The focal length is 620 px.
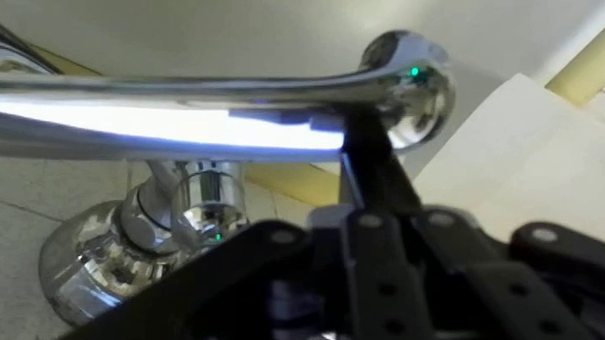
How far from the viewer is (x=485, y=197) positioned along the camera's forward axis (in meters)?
0.485

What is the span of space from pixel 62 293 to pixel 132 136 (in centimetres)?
13.7

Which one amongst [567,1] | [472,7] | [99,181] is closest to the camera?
[99,181]

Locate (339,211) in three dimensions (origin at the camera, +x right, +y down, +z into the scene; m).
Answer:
(0.008, 0.009, 0.144)

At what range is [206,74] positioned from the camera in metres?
0.567

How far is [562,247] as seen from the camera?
0.120m

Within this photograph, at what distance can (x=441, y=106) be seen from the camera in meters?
0.163

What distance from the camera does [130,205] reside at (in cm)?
26.7

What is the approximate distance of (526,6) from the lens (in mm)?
465

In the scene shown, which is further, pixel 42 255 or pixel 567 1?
pixel 567 1

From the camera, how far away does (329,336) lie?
131mm

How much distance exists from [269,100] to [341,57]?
16.89 inches

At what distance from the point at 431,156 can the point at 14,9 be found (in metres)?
0.349

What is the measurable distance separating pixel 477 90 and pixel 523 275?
1.244 ft

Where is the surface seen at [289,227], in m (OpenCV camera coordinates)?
(-0.003, 0.011, 0.123)

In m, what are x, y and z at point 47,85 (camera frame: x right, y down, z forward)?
(-0.072, -0.024, 0.168)

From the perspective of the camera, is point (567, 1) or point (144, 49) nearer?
point (567, 1)

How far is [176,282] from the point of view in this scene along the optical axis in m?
0.105

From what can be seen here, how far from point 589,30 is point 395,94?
1.093 feet

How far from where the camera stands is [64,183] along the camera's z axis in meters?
0.312

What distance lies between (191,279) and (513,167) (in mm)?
402

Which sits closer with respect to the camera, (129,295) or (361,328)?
(361,328)

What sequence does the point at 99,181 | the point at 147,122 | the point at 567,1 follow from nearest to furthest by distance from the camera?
the point at 147,122 → the point at 99,181 → the point at 567,1
